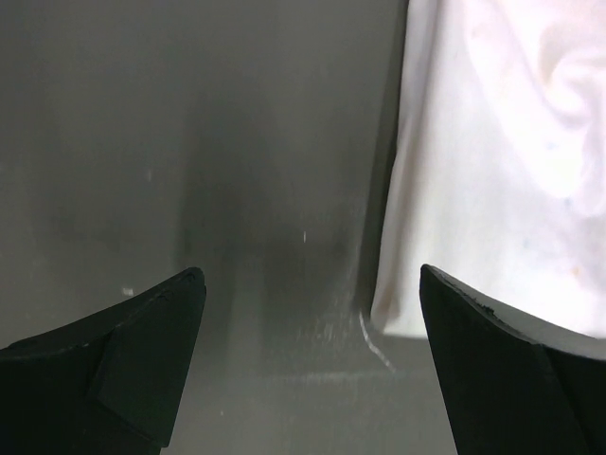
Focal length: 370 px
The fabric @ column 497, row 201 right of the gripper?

yes

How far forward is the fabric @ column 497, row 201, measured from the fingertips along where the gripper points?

0.054 meters

